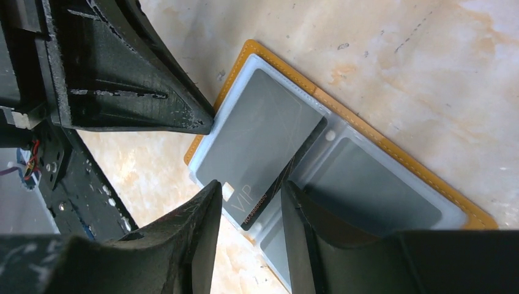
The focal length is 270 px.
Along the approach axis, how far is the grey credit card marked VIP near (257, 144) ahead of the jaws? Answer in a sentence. The approach-axis offset between the TCP and the grey credit card marked VIP near (257, 144) is 1.0 in.
